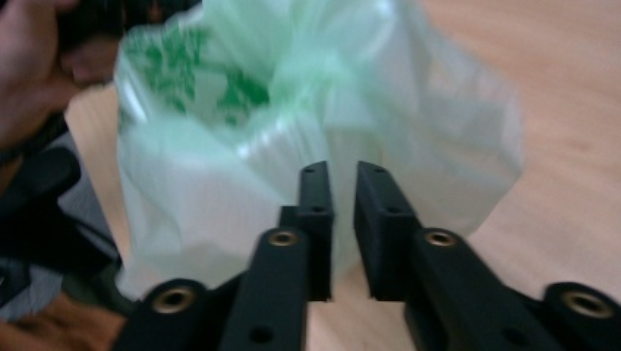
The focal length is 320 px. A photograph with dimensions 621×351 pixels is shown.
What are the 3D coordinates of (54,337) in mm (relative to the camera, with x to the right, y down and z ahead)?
(-238, 152, 296)

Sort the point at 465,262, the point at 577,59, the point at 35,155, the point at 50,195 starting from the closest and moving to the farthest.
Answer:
the point at 465,262 → the point at 577,59 → the point at 50,195 → the point at 35,155

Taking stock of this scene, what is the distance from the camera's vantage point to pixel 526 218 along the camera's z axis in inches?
8.98

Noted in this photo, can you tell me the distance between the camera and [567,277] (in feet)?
0.67

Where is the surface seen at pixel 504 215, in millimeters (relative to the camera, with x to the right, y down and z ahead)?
(144, 30, 234)

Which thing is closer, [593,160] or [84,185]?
[593,160]

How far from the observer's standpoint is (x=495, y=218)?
234mm

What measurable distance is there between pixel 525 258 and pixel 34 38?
343 mm

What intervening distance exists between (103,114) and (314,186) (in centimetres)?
48.9

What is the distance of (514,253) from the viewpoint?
21.8 cm

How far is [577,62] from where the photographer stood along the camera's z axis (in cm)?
28.3

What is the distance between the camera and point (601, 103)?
257 millimetres

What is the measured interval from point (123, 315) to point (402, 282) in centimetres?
34.1

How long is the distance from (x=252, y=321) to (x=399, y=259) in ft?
0.13

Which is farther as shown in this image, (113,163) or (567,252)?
(113,163)

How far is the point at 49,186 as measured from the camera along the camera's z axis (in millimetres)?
387

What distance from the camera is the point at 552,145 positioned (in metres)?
0.25

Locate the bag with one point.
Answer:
[293, 110]
